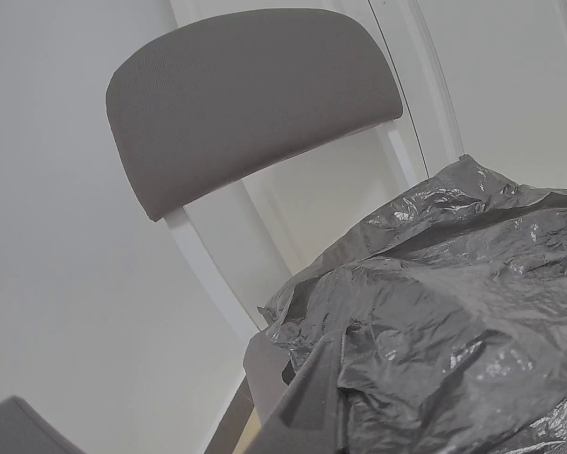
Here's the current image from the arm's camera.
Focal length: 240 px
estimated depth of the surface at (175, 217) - 26.9 centimeters
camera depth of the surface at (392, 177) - 41.5 centimeters
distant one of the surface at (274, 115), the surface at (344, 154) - the surface at (344, 154)
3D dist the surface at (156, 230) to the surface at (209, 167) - 40.4 centimeters
